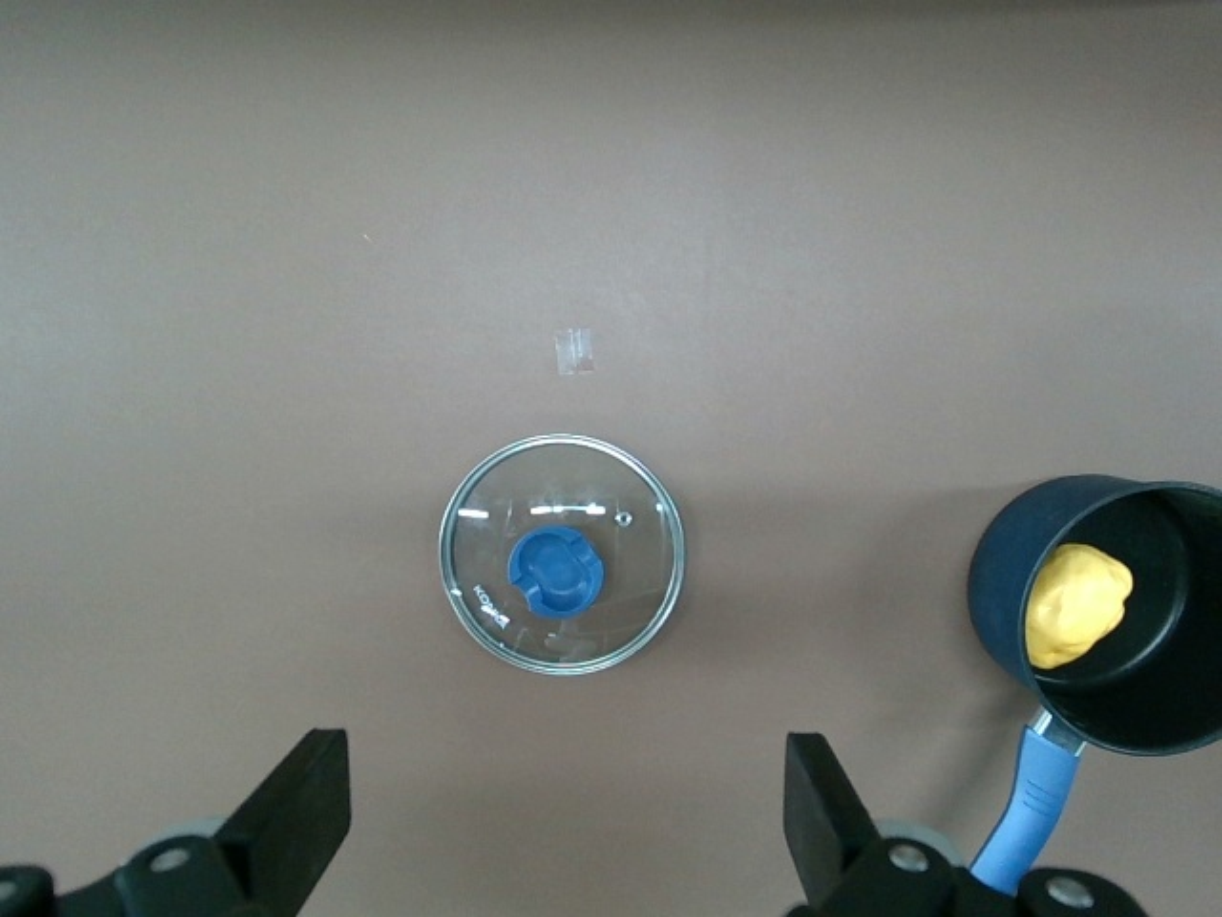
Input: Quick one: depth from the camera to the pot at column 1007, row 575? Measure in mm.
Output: That's 468 millimeters.
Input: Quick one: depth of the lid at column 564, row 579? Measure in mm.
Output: That's 471 millimeters.
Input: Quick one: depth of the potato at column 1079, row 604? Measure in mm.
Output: That's 472 millimeters.
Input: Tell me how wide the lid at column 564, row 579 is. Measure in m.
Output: 0.172 meters
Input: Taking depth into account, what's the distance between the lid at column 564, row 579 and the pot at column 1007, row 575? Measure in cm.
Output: About 28.2 centimeters apart.
